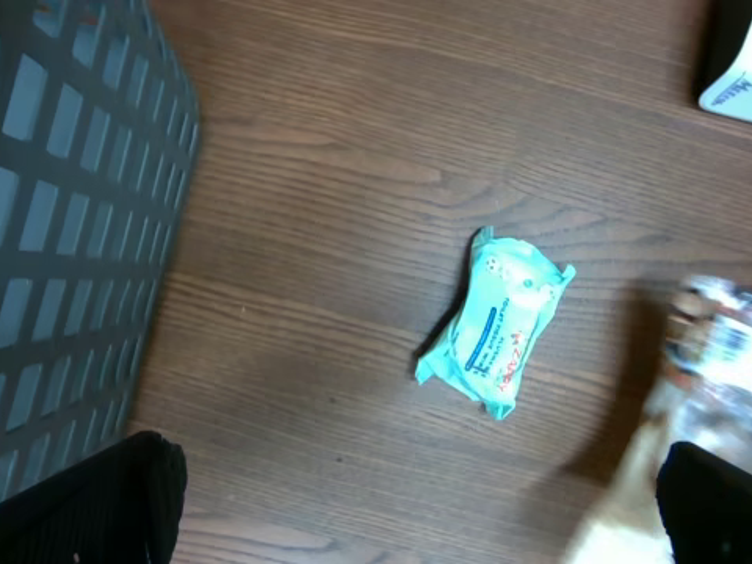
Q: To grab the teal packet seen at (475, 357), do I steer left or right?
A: right
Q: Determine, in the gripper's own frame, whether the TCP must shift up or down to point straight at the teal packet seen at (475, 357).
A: down
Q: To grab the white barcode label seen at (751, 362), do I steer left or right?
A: right
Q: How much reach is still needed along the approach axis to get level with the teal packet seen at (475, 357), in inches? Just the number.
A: 9
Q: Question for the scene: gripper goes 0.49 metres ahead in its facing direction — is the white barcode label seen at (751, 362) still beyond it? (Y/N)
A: N.
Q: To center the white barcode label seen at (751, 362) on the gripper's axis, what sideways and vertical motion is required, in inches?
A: right: 9; down: 5
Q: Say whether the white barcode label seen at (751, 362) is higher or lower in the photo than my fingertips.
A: Higher.
